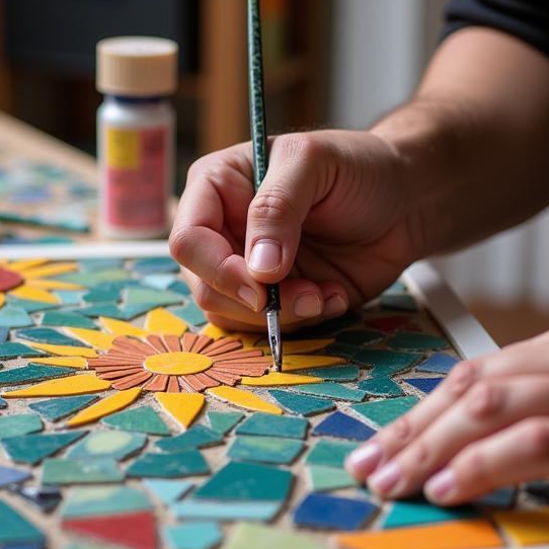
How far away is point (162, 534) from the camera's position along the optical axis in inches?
21.2

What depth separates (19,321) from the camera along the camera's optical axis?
0.82 m

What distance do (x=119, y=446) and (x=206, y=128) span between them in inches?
69.2

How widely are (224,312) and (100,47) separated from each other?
0.37 meters

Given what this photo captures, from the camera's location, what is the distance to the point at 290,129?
98 centimetres

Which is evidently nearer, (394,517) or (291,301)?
(394,517)

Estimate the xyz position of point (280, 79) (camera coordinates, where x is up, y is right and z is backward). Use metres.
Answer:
(0.38, 0.01, -2.47)

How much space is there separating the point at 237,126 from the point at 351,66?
1.22 ft

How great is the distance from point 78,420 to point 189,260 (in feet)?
0.57

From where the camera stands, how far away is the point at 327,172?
2.75ft

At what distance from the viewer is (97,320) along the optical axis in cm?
82

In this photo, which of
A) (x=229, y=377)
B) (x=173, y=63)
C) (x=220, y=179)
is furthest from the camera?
(x=173, y=63)

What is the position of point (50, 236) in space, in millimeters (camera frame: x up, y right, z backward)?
(32, -191, -1065)

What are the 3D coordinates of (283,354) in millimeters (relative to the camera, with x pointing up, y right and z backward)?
(-49, 5, -775)

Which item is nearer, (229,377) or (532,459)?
(532,459)

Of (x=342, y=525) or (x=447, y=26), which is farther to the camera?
(x=447, y=26)

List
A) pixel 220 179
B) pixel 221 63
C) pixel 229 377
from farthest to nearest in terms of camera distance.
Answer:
1. pixel 221 63
2. pixel 220 179
3. pixel 229 377

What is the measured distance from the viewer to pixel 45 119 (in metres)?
2.70

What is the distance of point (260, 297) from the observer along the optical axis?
778mm

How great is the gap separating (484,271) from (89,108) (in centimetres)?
92

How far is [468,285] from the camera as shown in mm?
2691

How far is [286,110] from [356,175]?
183cm

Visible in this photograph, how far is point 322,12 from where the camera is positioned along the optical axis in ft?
8.62
